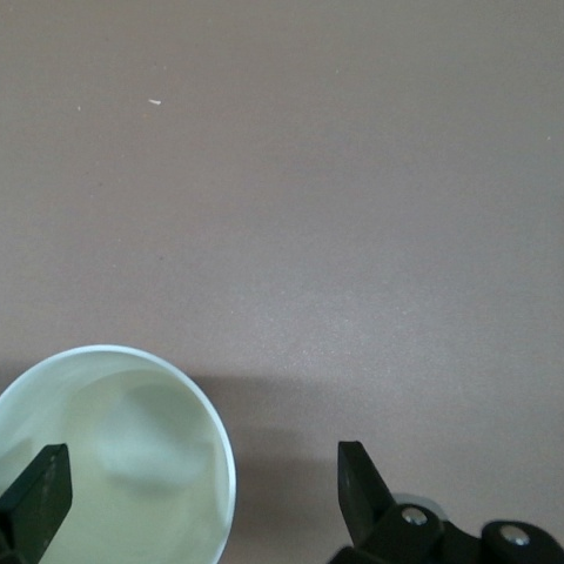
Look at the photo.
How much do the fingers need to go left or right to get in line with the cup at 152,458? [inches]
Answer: left by 1.0
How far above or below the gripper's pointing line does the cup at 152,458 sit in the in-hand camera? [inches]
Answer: down by 0.8
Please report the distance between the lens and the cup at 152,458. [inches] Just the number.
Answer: 7.8
